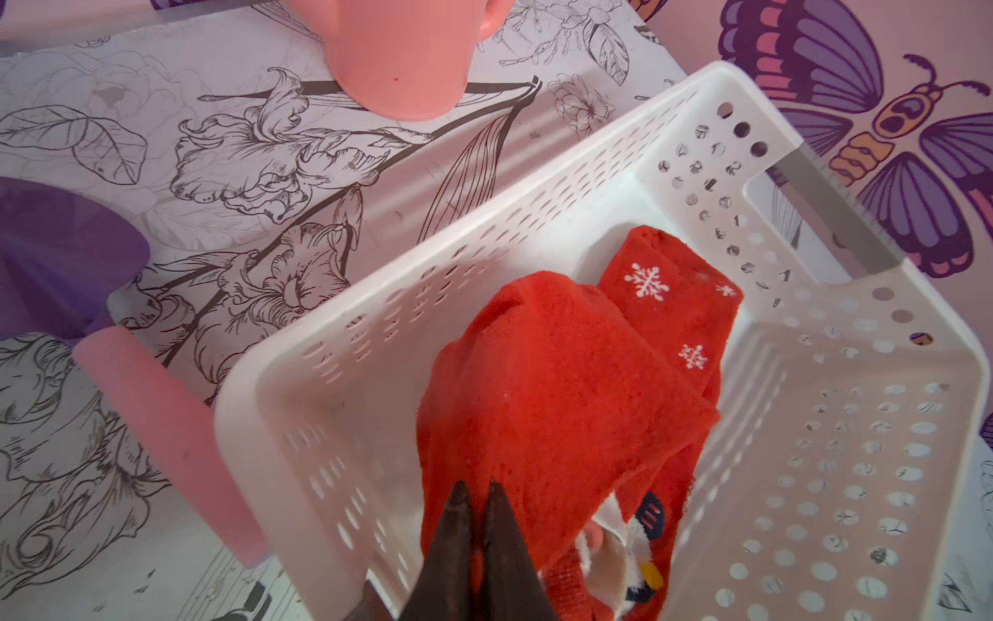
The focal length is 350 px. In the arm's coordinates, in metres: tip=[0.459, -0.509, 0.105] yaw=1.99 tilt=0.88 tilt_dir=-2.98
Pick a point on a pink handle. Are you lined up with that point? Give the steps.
Pink handle: at (163, 412)
Spot straight below the gripper: (430, 479)
Gap right in the image ≈ -0.103 m
Gap up in the image ≈ 0.024 m
Image right, in the arm's axes = (cos(yaw), sin(yaw)) = (cos(1.99), sin(1.99)) = (-0.407, 0.913)
Image up, in the arm's axes = (-sin(yaw), cos(yaw)) = (-0.913, -0.407)
Move = gap right × image right + gap up × image up = -0.103 × (-0.407, 0.913) + 0.024 × (-0.913, -0.407) = (0.020, -0.104) m
Goal = tip + move = (0.459, -0.509) + (0.020, -0.104) = (0.479, -0.613) m
Distance to move = √(0.020² + (-0.104)²) = 0.106 m
Lined up (within 0.02 m)? 0.106 ≥ 0.02, so no
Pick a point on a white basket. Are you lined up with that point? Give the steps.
White basket: at (829, 376)
Spot straight below the gripper: (430, 479)
Gap right in the image ≈ 0.264 m
Gap up in the image ≈ 0.054 m
Image right, in the arm's axes = (cos(yaw), sin(yaw)) = (cos(1.99), sin(1.99)) = (-0.407, 0.913)
Image up, in the arm's axes = (-sin(yaw), cos(yaw)) = (-0.913, -0.407)
Move = gap right × image right + gap up × image up = 0.264 × (-0.407, 0.913) + 0.054 × (-0.913, -0.407) = (-0.157, 0.219) m
Goal = tip + move = (0.459, -0.509) + (-0.157, 0.219) = (0.302, -0.290) m
Distance to move = √((-0.157)² + 0.219²) = 0.269 m
Lined up (within 0.02 m)? 0.269 ≥ 0.02, so no
